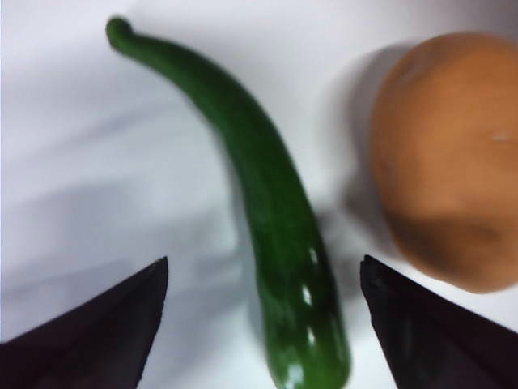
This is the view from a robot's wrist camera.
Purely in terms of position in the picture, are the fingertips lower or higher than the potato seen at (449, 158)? lower
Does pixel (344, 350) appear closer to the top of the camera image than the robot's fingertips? no
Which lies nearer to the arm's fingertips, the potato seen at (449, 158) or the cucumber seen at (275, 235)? cucumber
